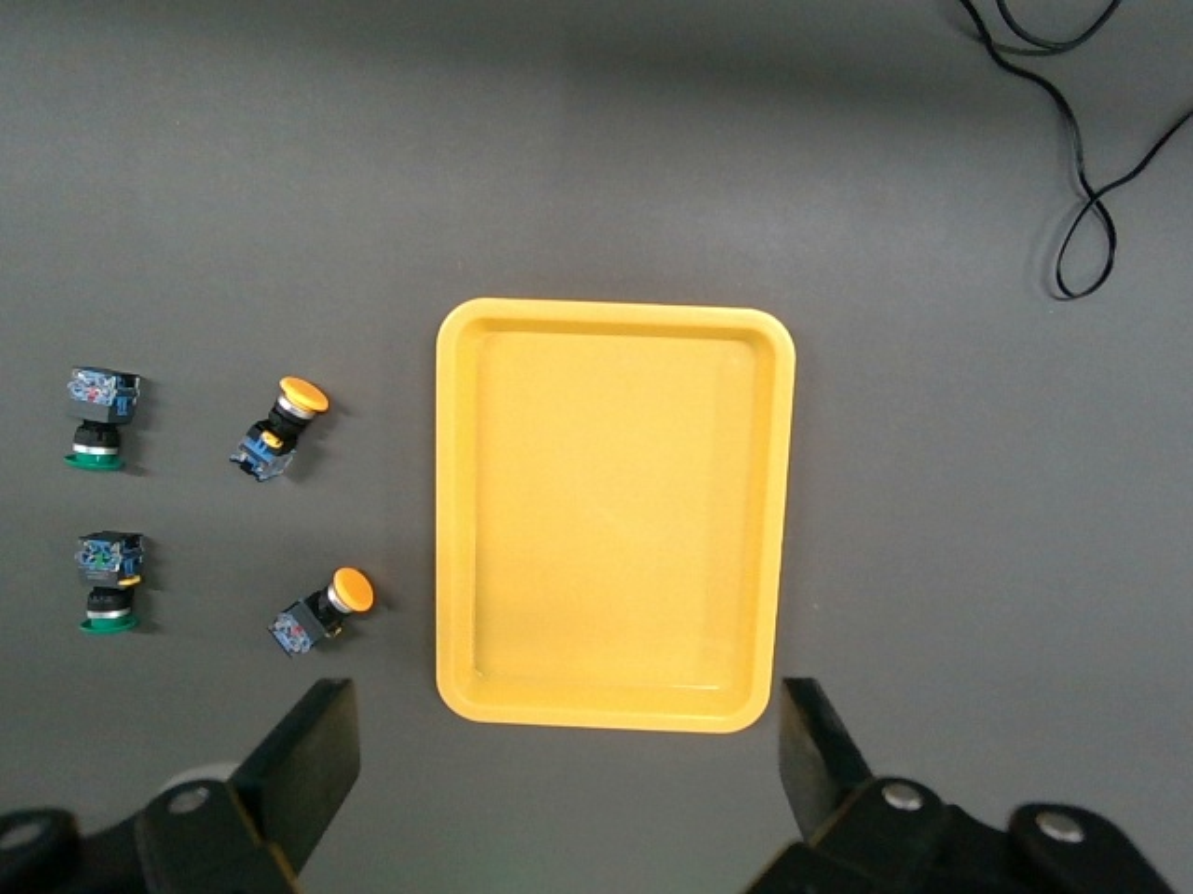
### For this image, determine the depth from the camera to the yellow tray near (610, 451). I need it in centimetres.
56.5 centimetres

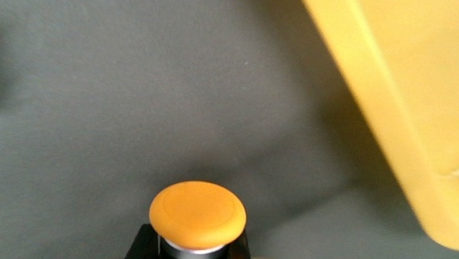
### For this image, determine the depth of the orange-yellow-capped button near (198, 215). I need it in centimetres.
13.5 centimetres

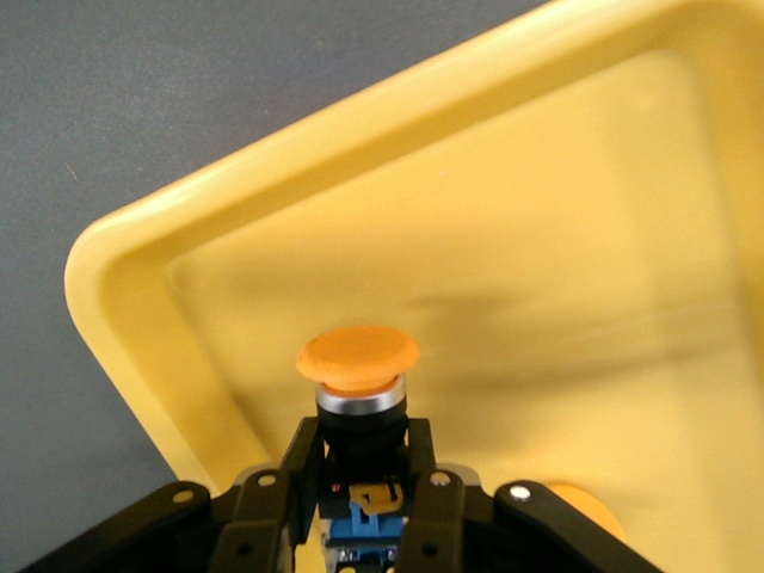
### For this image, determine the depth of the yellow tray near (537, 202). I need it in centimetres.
17.1 centimetres

